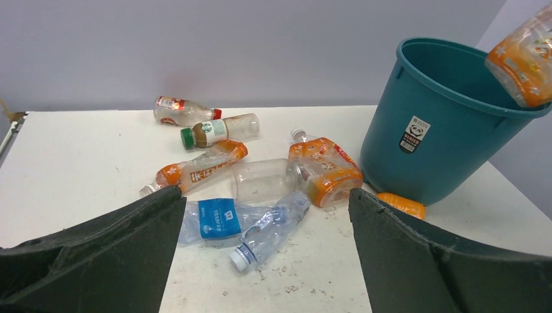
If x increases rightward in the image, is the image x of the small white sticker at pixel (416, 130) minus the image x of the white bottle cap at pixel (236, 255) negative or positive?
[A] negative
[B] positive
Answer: [B] positive
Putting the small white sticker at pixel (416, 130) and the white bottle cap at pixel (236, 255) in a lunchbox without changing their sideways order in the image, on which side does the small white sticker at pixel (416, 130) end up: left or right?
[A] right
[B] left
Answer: [A] right
